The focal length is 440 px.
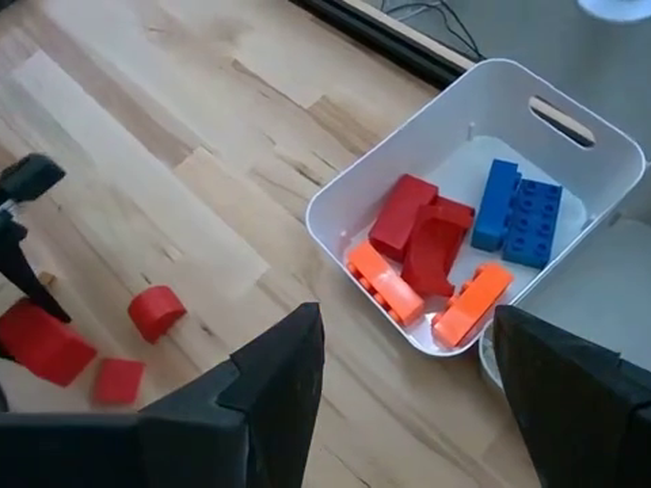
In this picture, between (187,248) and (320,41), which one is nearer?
(187,248)

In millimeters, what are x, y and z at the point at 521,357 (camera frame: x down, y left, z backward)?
(23, -40, -86)

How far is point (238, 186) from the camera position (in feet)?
1.354

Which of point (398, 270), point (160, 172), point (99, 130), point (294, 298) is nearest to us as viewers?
point (398, 270)

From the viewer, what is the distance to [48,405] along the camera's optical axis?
36.7 centimetres

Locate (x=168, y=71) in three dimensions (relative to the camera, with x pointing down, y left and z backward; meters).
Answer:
(-0.185, 0.166, -0.489)

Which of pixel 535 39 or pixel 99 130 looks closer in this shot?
pixel 99 130

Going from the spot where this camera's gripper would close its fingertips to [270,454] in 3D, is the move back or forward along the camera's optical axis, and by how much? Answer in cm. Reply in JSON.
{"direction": "back", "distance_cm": 3.9}

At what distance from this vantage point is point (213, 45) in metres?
0.491

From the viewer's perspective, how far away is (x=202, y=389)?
0.217 ft

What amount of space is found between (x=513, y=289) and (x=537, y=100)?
0.140 metres

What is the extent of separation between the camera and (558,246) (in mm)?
322

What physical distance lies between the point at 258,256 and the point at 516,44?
149.5cm

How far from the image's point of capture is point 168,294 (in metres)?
0.370

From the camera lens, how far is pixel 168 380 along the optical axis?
0.354 metres

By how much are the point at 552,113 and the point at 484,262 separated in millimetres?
120

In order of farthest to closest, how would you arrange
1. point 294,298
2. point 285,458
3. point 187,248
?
point 187,248
point 294,298
point 285,458

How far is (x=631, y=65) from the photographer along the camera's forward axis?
134.4 centimetres

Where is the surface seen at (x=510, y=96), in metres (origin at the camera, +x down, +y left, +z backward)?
(-0.113, -0.142, -0.326)

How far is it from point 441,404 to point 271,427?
0.266 meters

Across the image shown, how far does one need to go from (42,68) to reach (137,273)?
1.000ft

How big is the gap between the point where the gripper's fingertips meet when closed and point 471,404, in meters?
0.229

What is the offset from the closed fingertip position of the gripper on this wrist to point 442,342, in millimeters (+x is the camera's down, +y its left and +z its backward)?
(49, -59, -189)

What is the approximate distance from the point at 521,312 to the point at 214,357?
299 mm

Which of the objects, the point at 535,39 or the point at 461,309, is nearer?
the point at 461,309

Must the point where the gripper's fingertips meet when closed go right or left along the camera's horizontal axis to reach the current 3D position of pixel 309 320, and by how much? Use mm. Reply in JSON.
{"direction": "left", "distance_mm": 25}

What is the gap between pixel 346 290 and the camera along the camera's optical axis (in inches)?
13.86
